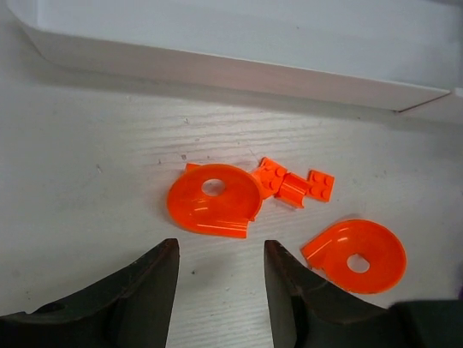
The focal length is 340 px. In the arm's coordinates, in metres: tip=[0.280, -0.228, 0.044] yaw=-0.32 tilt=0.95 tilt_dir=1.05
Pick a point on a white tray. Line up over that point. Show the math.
White tray: pixel (403, 56)
Going straight down, the gripper lands at: (210, 242)
Offset right in the picture: about 0.125 m
Offset up in the picture: about 0.116 m
Picture right, in the arm's axes = (cos(yaw), sin(yaw)) = (cos(-0.32), sin(-0.32)) = (0.949, -0.315)
Picture up, in the arm's axes = (-sin(yaw), cos(yaw)) = (0.315, 0.949)
Move = offset right * picture right + offset up * picture up = 0.125 * (0.949, -0.315) + 0.116 * (0.315, 0.949) = (0.155, 0.071) m
Goal = tip + move = (0.280, -0.228) + (0.155, 0.071) = (0.435, -0.157) m
Length of the move = sqrt(0.155^2 + 0.071^2) = 0.170 m
Lined up to begin with (within 0.02 m)? 0.170 >= 0.02, so no
